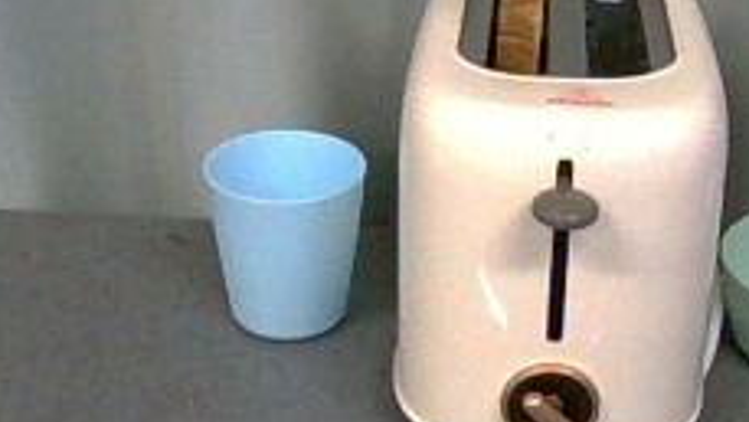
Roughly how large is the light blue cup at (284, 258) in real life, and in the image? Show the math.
Real size ≈ 10.6 cm
Edge pixels: (284, 132), (284, 338)
Size in the image = 338 − 132 = 206 px
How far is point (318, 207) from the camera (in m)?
0.602
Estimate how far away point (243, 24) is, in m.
0.676
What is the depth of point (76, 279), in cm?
69.2
